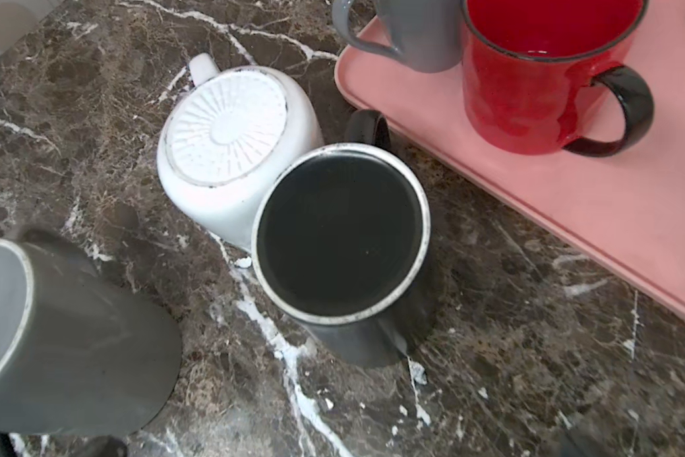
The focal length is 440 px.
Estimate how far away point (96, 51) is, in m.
0.446
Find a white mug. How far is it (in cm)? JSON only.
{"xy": [239, 130], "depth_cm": 23.9}
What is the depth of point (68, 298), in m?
0.211
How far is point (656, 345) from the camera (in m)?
0.226
